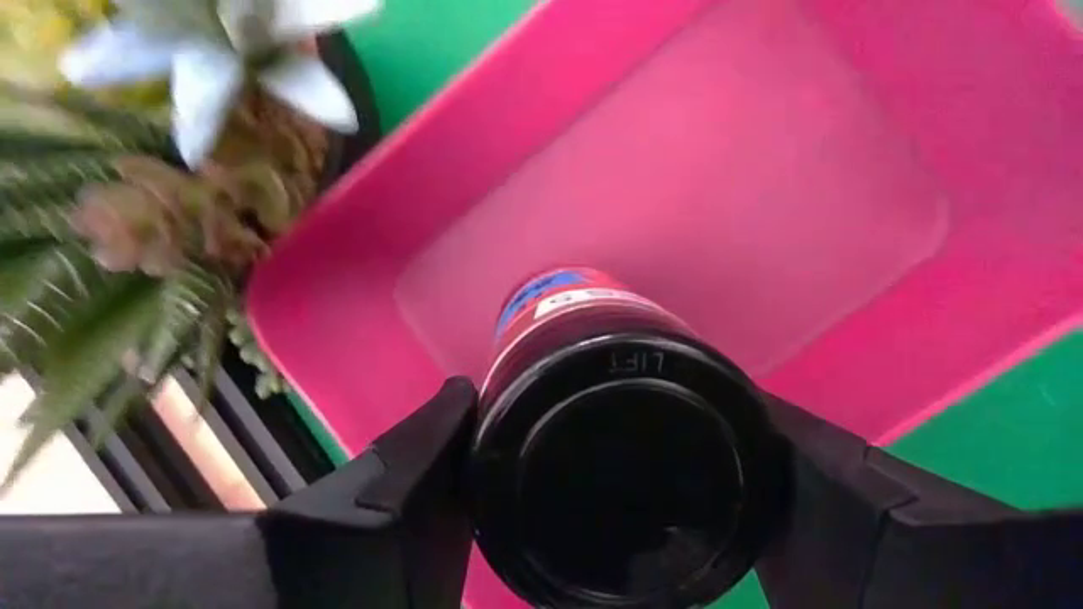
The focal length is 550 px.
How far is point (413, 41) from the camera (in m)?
0.193
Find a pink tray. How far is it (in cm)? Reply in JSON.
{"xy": [796, 158], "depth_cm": 17.6}
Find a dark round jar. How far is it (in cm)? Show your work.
Location: (621, 459)
Endpoints: (478, 435), (772, 440)
Size in pixels = √((772 - 478)² + (440 - 435)²) = 294 px
Real size ≈ 4.0 cm
Depth = focal length · real size / size in pixels = 550 · 4.0 / 294 = 7.5 cm
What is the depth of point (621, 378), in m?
0.071
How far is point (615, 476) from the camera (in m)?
0.073
